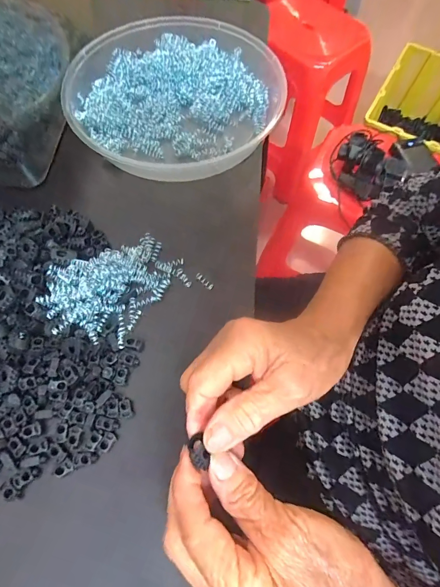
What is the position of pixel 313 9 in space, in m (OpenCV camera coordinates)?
(0.270, -0.821, 0.933)

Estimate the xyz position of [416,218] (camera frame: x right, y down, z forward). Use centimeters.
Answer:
(17.2, -6.6, 28.3)

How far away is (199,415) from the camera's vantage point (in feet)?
0.629

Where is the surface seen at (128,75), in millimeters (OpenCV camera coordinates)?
(-109, -260, 385)

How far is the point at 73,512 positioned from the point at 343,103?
55.42 inches

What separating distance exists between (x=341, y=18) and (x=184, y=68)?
88.2 centimetres

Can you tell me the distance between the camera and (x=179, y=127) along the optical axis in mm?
361

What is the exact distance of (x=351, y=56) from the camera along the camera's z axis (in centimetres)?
94.0

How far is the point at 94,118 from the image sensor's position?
1.154 ft

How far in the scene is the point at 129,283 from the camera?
0.943 feet

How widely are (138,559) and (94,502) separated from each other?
69mm

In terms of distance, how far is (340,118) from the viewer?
1.268 meters

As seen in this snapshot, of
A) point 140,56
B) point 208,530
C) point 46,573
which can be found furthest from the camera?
point 140,56

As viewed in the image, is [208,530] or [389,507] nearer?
[208,530]

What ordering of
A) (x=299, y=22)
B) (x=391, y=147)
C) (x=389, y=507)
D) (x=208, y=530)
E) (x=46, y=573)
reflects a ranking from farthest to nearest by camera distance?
(x=299, y=22), (x=391, y=147), (x=46, y=573), (x=389, y=507), (x=208, y=530)

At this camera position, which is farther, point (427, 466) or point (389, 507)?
point (389, 507)

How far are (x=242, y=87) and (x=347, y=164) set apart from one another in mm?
389

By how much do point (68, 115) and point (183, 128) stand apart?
119 millimetres

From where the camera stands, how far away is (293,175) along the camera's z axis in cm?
112.8

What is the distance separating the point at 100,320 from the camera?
0.896 feet

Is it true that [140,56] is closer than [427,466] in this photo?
No

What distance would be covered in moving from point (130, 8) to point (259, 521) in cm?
64.2

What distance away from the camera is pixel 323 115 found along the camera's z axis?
50.00 inches
